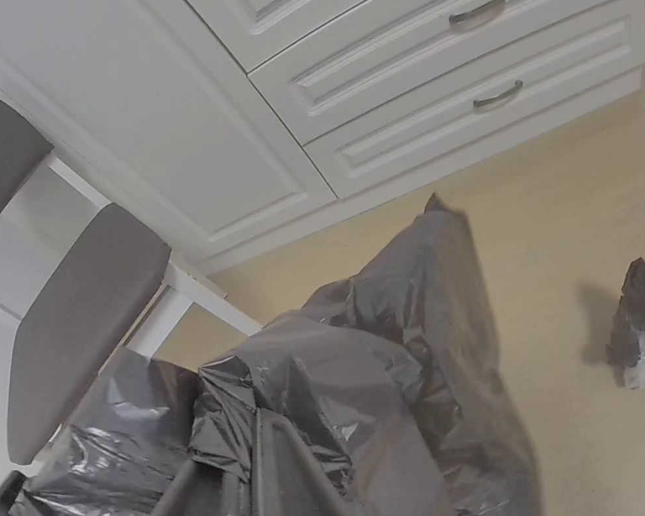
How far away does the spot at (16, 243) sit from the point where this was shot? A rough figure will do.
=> 34in or so.
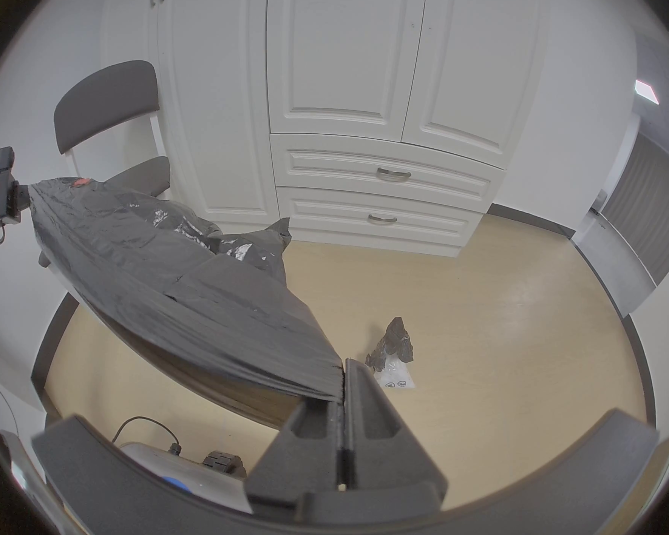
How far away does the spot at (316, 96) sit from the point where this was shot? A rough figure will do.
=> 17in or so.
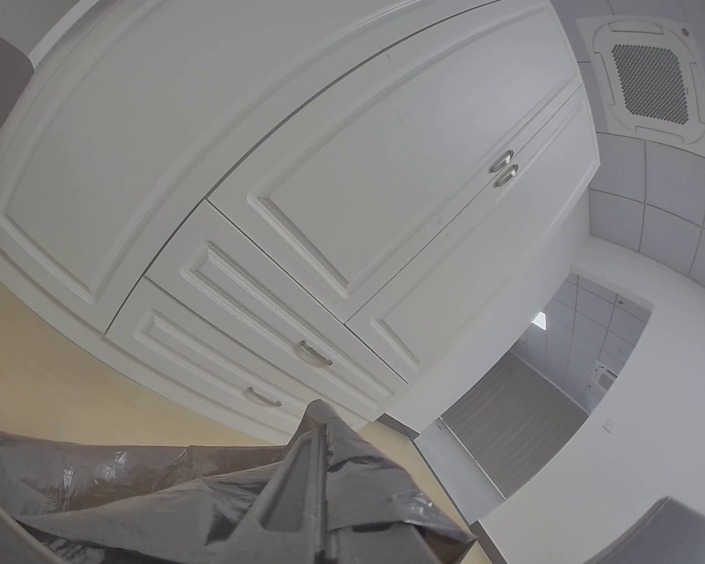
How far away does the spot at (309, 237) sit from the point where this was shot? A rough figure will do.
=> 19in or so.
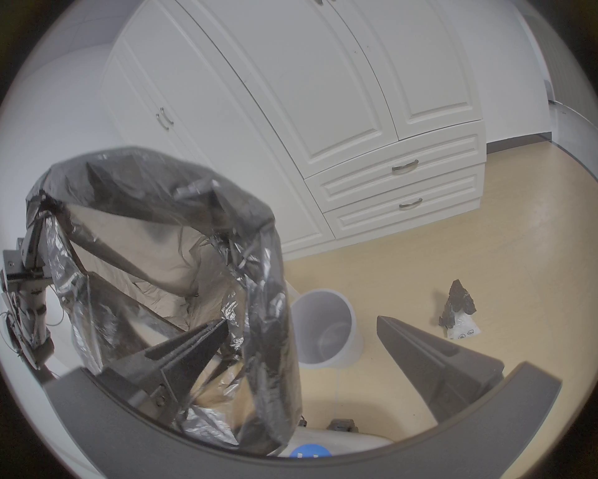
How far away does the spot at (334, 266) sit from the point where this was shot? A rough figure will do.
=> 33in or so.
